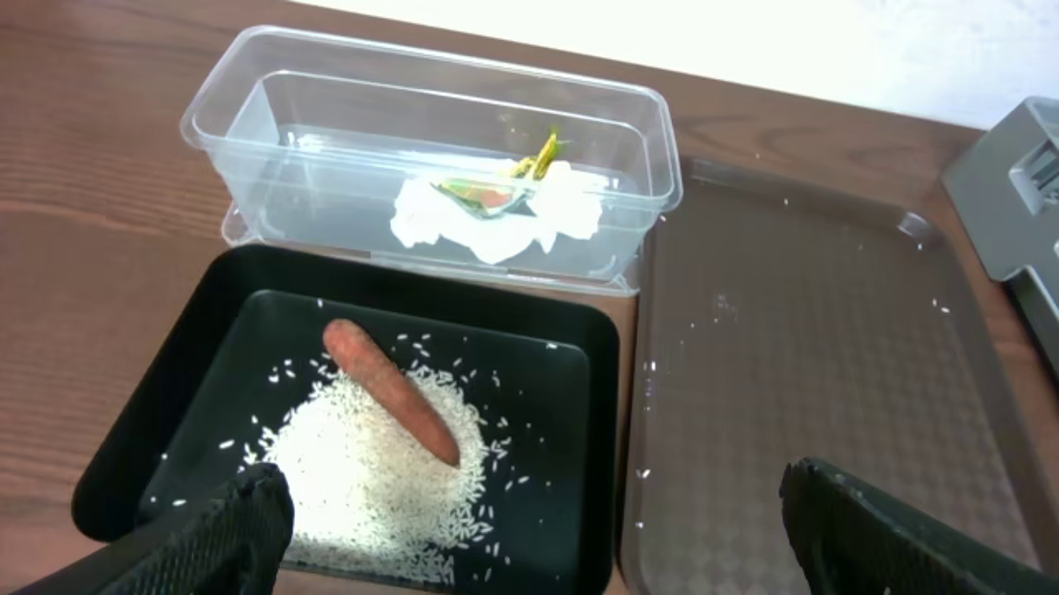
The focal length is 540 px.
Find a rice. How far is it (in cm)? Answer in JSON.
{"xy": [384, 501], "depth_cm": 31.4}
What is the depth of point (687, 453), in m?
0.361
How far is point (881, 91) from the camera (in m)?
0.640
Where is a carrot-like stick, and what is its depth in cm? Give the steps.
Location: (358, 356)
Opposite edges: (328, 324), (459, 455)
Size in the image = √((459 − 328)² + (455 − 324)²) = 185 px
True size ≈ 11.9 cm
Depth = focal length × true size / size in the image = 540 × 11.9 / 185 = 34.7 cm
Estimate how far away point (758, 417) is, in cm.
38.5
